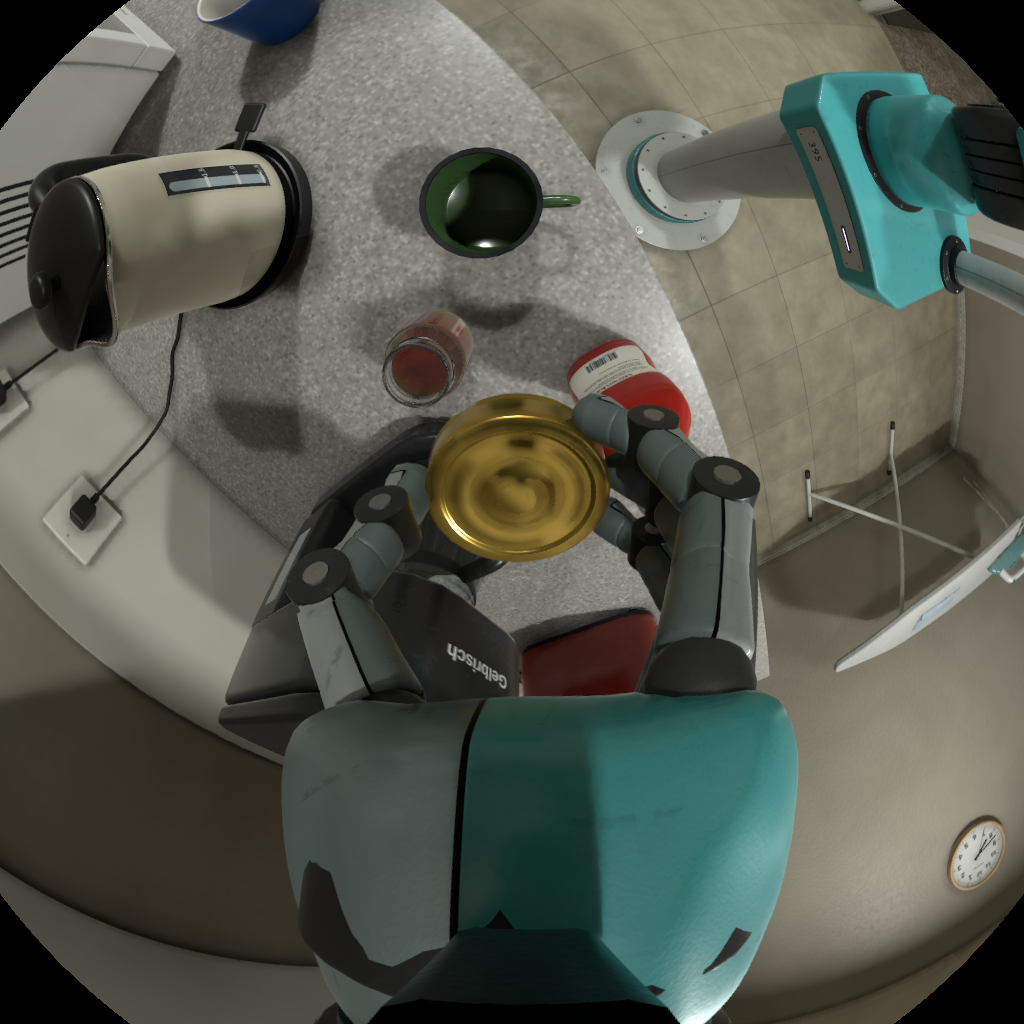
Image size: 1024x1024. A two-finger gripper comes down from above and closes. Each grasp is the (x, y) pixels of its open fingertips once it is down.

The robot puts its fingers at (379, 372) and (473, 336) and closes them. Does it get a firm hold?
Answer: Yes

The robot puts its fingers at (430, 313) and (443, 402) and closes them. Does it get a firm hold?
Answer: Yes

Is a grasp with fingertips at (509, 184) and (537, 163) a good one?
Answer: Yes

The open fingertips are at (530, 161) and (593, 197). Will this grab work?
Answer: No

